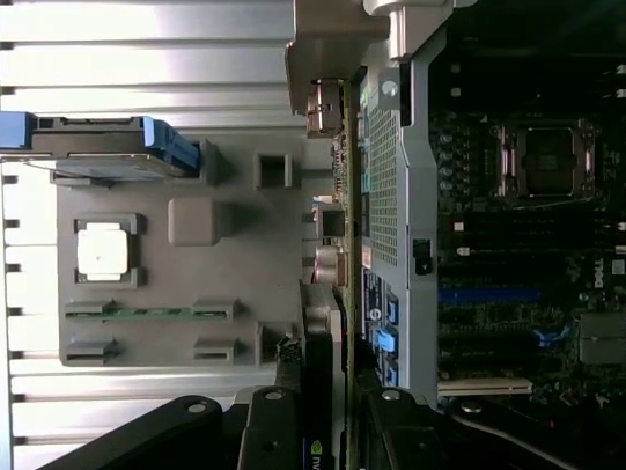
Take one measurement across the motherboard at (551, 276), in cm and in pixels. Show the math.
Real span ~ 30.4 cm
Edges: (551, 59), (551, 399)
Apparent span = 399 - 59 = 340 px
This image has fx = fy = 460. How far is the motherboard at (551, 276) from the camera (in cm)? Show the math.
Depth = focal length * real span / apparent span = 460 * 30.4 / 340 = 41.1 cm
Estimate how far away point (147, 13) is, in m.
0.412
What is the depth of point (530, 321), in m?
0.407
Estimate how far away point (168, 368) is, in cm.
41.7
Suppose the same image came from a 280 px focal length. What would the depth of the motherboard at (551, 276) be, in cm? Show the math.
Depth = focal length * real span / apparent span = 280 * 30.4 / 340 = 25.0 cm
